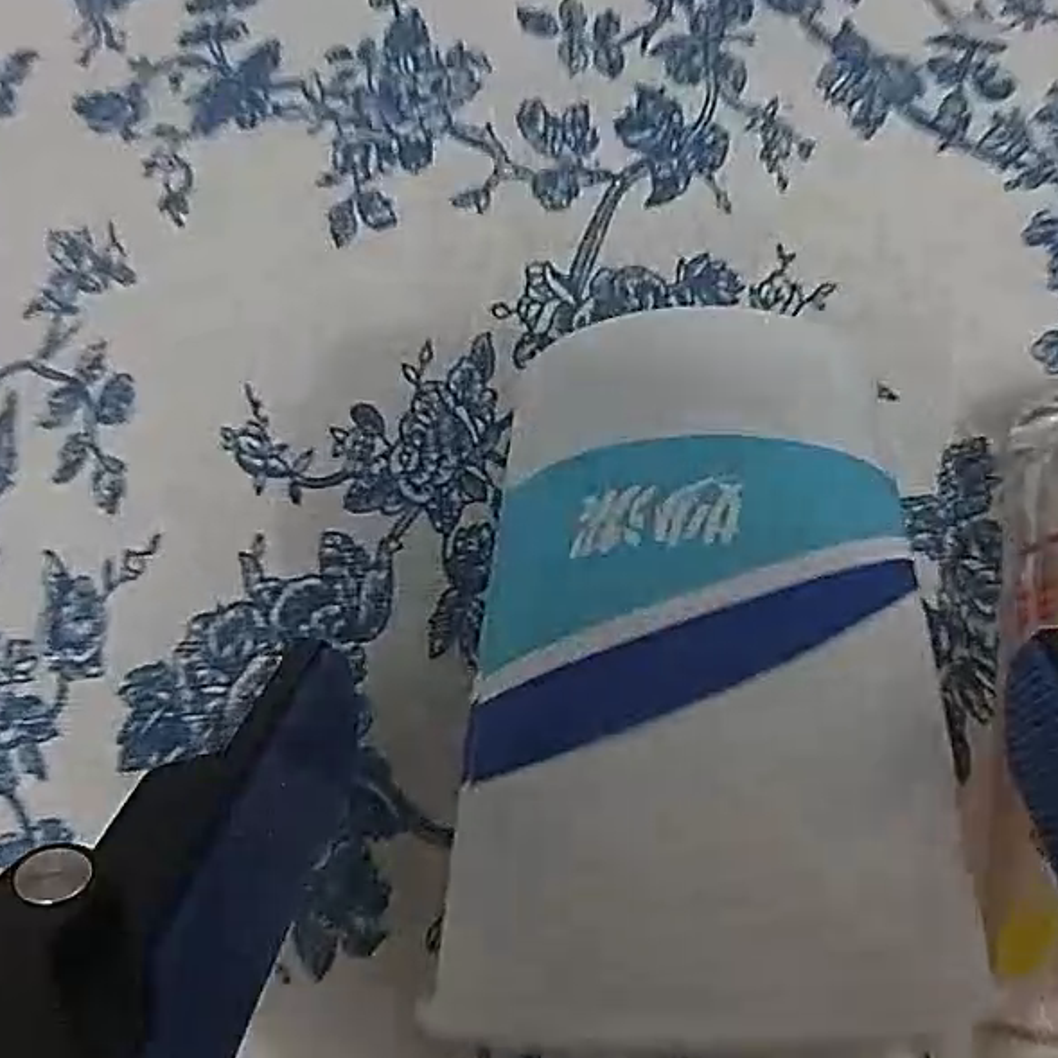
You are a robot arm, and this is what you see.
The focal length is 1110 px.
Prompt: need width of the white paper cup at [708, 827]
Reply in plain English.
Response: The real-world width of the white paper cup at [708, 827] is close to 2.0 inches.

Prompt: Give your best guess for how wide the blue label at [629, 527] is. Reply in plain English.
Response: The breadth of the blue label at [629, 527] is about 0.7 inches.

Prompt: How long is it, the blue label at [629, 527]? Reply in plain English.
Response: The span of the blue label at [629, 527] along its longest direction is 1.7 inches.

